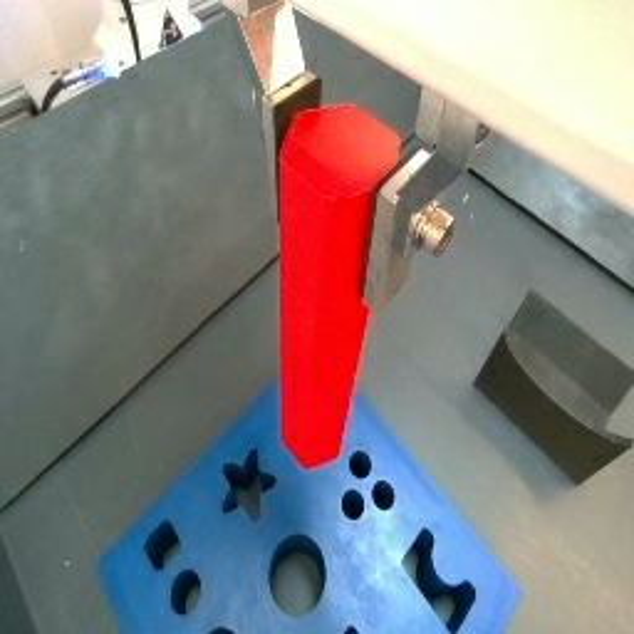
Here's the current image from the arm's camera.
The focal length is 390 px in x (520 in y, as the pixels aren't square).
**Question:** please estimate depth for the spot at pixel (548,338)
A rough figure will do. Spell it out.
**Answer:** Forty-two centimetres

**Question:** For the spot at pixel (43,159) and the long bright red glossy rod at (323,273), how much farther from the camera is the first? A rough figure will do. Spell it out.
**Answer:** Nineteen centimetres

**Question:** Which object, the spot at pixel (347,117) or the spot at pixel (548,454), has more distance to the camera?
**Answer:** The spot at pixel (548,454)

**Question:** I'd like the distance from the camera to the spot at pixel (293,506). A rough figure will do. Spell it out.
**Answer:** Thirty-one centimetres

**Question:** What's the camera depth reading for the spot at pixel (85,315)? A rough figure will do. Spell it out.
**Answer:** Thirty-six centimetres

